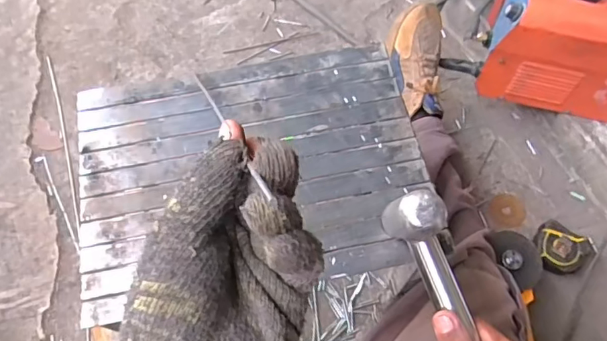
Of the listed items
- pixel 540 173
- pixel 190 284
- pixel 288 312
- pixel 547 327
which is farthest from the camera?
pixel 540 173

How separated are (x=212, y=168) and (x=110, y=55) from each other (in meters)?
0.929

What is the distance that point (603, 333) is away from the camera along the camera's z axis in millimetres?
795

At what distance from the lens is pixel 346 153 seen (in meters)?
0.512

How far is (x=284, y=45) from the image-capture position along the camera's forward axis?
1052 mm

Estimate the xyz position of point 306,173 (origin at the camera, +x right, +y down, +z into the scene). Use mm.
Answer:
(3, 3, 502)

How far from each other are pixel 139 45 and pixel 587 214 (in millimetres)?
937

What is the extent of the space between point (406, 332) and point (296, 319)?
0.272 meters

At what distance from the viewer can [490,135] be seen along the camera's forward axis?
3.147 ft

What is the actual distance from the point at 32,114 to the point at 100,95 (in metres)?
0.558

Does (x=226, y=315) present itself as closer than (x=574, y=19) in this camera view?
Yes

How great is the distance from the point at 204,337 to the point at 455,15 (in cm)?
94.1

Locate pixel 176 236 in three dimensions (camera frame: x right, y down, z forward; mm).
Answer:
(-59, 31, 234)

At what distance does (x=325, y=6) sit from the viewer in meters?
1.098

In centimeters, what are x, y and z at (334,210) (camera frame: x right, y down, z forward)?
(3.0, 3.9, 49.2)

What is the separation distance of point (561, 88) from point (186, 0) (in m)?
0.791

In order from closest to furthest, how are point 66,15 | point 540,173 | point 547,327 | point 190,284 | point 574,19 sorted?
1. point 190,284
2. point 574,19
3. point 547,327
4. point 540,173
5. point 66,15

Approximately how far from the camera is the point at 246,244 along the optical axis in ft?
0.864

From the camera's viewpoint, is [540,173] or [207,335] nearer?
[207,335]

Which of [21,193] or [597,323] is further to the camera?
[21,193]

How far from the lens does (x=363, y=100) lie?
1.771ft

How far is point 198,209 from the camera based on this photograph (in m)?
0.240

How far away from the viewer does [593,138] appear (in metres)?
0.838
